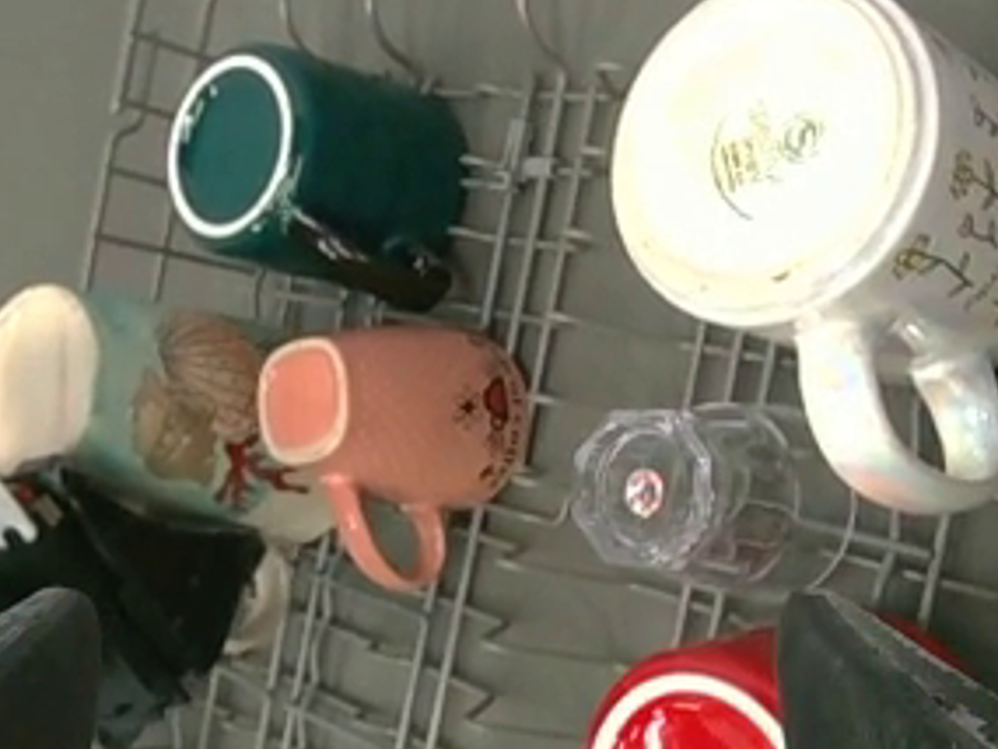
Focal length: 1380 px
Identify the cup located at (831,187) and give its position relative to the camera as x, y, z in meters, using the axes x right, y forward, z up.
=> (0.082, 0.310, 0.055)
